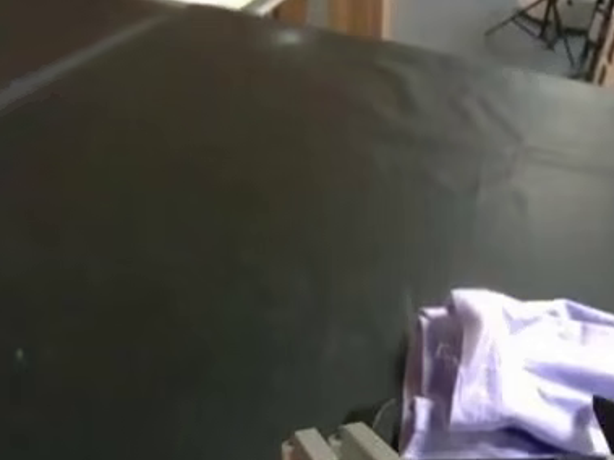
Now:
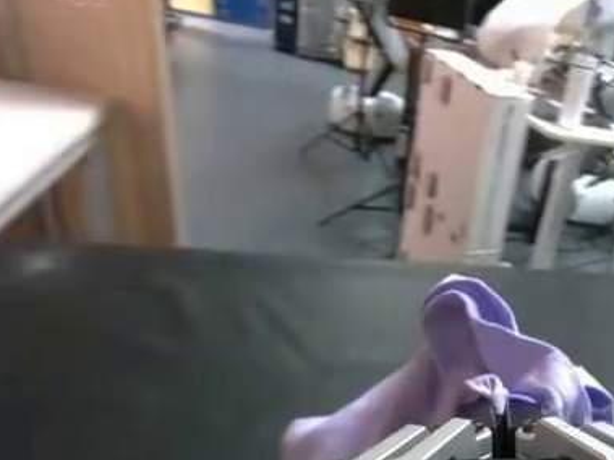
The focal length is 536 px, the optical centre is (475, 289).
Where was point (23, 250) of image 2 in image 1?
[277, 26]
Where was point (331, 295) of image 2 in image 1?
[550, 104]
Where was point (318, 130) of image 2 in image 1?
[505, 16]
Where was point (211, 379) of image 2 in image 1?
[437, 148]
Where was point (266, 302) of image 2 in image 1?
[486, 99]
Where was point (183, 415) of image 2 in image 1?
[413, 170]
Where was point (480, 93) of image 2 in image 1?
out of view
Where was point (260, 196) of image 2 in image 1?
hidden
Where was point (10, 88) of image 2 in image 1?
out of view
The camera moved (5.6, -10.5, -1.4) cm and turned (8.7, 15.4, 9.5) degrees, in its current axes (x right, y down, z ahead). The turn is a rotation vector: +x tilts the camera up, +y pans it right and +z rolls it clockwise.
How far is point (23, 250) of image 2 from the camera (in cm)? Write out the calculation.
In image 1: (277, 26)
Lens distortion: too large to triangulate
Depth ≈ 52.2 cm
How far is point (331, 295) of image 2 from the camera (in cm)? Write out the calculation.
In image 1: (550, 104)
Lens distortion: small
Without the rotation = (550, 104) rotated by (-8.7, -15.4, -9.5) degrees = (381, 193)
Parallax in y = 193 - 295 = -102 px
Pixels from centre = 193 - 289 = -96 px
Depth = (focal length * move down - pixels from centre * move ahead) / parallax = (536 * (-10.5) - (-96) * (-1.4)) / (-102) = (-5628 - 134.4) / (-102) = -5762.4 / (-102) = 56.5 cm
